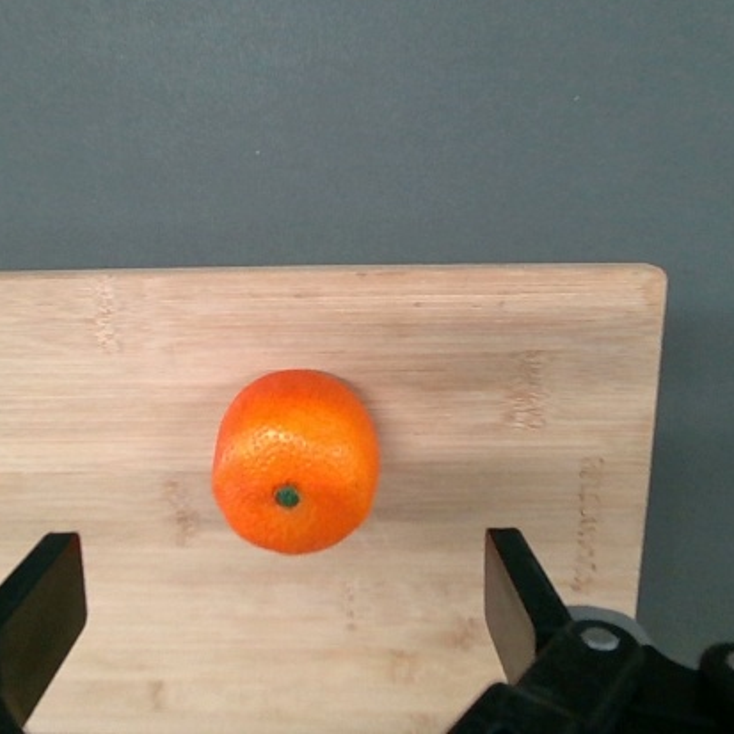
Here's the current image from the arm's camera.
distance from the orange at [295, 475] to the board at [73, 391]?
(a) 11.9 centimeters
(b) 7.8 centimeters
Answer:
(a)
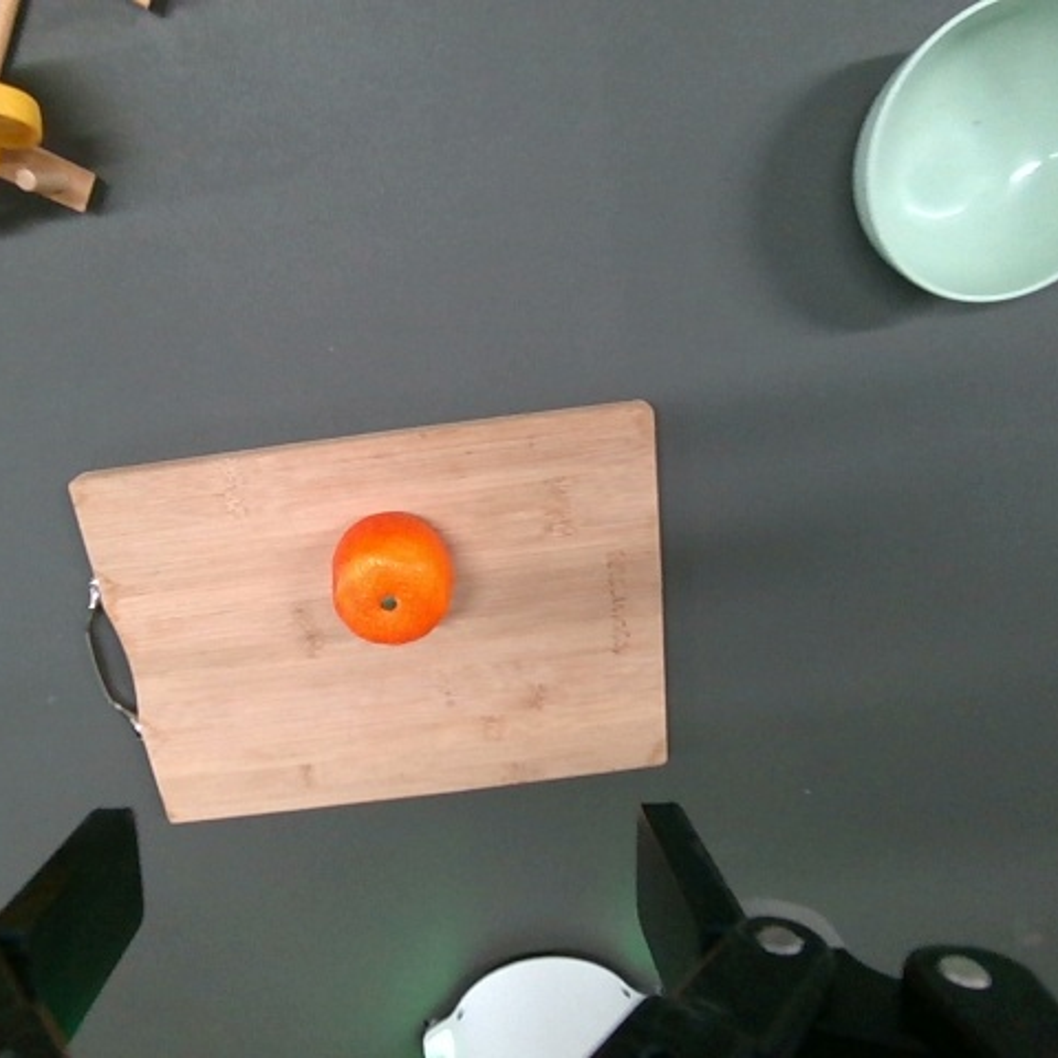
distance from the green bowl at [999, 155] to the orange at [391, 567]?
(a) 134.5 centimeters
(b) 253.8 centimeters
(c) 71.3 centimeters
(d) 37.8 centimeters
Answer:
(d)
